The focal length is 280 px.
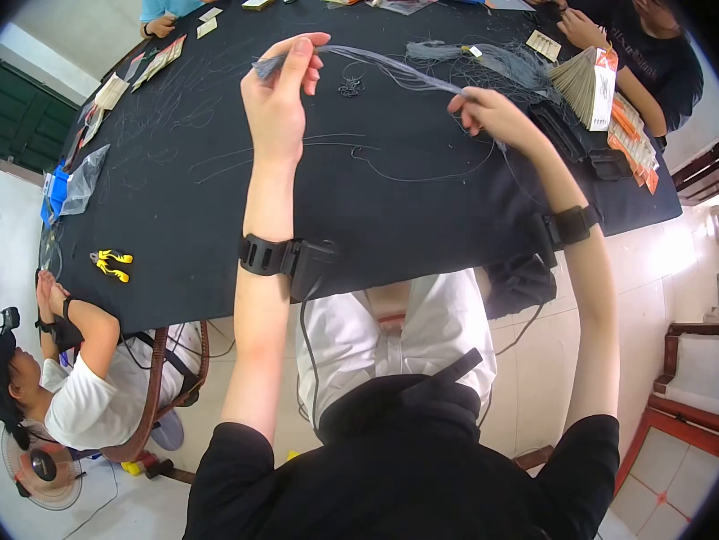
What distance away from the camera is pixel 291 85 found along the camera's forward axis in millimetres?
164

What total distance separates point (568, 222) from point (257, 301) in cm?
34.1

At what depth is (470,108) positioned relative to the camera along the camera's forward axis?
0.283m

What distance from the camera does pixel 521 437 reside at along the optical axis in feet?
2.672

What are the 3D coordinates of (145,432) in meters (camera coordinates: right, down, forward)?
(-0.429, 0.328, 0.358)

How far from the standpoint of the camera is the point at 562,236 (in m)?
0.252

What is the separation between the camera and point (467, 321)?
477mm

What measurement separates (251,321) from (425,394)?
28.1 cm

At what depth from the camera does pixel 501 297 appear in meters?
0.931

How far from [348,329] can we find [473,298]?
24.7cm

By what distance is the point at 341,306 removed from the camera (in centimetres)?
52.7

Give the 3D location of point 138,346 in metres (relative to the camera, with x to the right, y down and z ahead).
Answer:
(-0.605, 0.206, 0.557)

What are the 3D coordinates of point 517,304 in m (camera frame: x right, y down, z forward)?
(0.601, 0.127, 0.922)

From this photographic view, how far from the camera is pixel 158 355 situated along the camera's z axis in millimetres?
427

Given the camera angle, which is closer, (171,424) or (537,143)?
(537,143)

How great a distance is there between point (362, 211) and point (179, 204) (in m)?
0.305

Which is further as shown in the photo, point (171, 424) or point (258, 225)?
point (171, 424)

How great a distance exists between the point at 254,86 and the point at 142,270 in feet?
1.310

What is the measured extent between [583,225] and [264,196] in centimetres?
31.8

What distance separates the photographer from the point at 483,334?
0.498 metres
